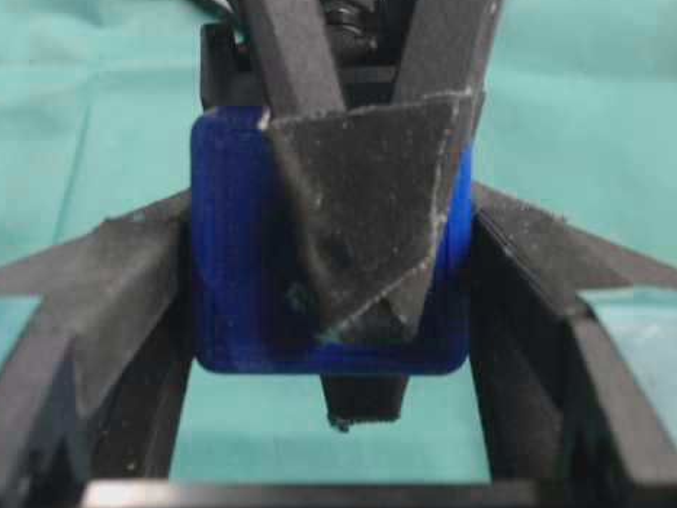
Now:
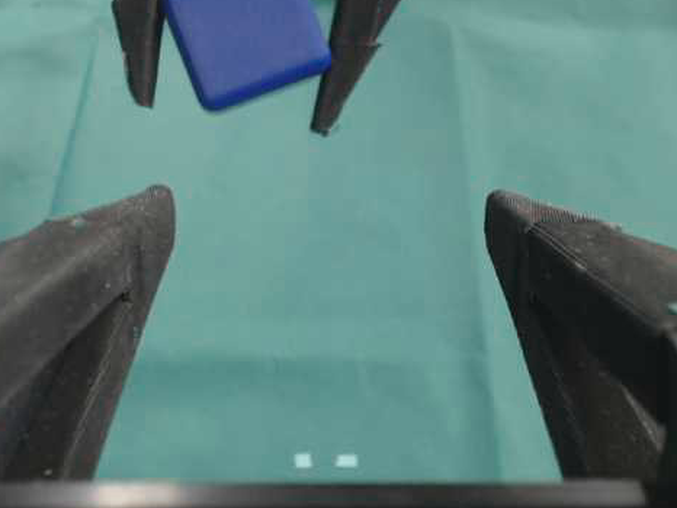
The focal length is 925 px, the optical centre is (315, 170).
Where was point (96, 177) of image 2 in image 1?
hidden
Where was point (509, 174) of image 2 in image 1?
hidden
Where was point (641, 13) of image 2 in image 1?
[649, 64]
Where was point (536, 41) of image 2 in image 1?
[542, 94]
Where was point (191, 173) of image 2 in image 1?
hidden
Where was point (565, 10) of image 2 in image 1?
[571, 62]
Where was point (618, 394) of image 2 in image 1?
on the gripper
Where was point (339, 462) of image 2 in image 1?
out of view
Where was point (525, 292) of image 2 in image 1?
on the gripper
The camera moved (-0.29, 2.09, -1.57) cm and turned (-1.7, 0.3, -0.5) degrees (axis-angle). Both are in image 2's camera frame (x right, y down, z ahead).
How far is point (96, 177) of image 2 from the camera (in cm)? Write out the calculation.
Match in image 1: hidden, so can't triangulate
Depth by eye ≈ 53.4 cm
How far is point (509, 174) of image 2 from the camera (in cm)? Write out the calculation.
Match in image 1: hidden, so can't triangulate
Depth by eye ≈ 54.2 cm
